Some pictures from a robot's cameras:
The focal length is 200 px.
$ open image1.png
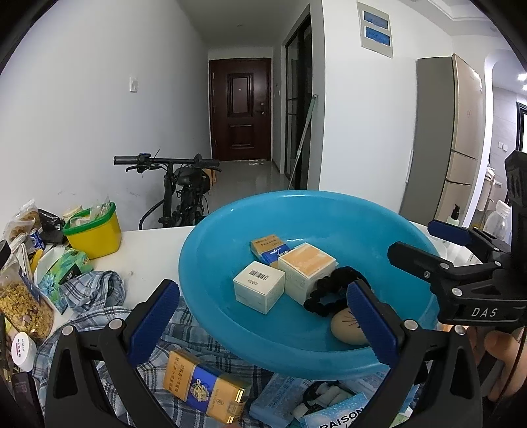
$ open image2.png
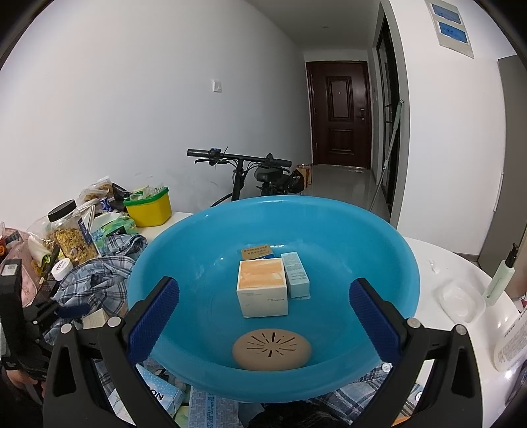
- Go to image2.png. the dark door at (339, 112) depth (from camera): 323.7 centimeters
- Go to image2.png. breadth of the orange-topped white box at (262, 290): 5.8 centimeters
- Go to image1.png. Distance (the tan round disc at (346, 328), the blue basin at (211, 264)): 18.6 centimeters
